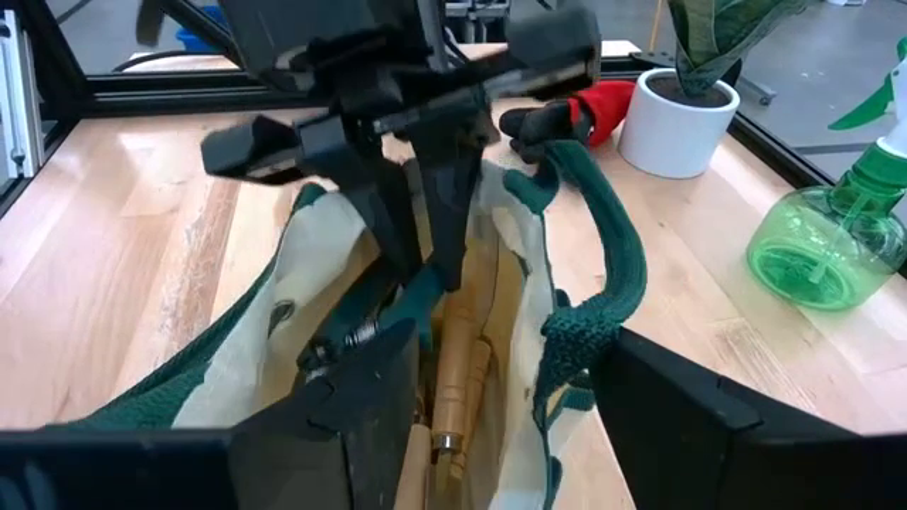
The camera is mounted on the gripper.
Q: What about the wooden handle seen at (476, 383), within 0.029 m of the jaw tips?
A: no
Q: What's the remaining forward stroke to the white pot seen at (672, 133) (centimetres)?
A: roughly 35.2 cm
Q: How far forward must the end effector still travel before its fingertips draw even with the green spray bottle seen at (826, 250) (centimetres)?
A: roughly 20.8 cm
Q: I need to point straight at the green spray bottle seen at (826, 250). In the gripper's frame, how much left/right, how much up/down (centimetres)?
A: 25.1 cm right and 5.2 cm down
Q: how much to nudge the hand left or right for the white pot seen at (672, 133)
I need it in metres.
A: 0.193 m right
